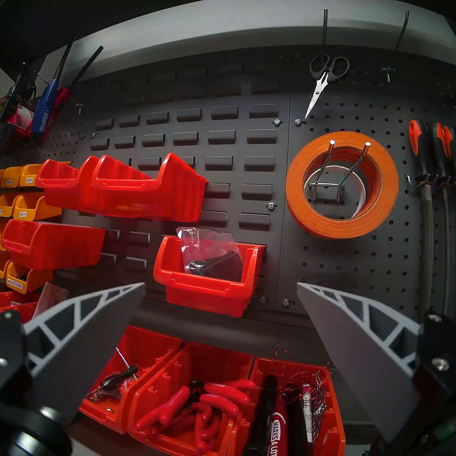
[request] Raising the minimum range of a depth filter until one of the orange tape roll or the scissors is dropped, which goes first?
A: the scissors
B: the orange tape roll
[reply] B
[request] Suppose a depth sensor read the orange tape roll as exactly as far away as the scissors, and the reading for the scissors was accurate. Was the reading for the orange tape roll too high or too low?
A: too high
B: too low
[reply] A
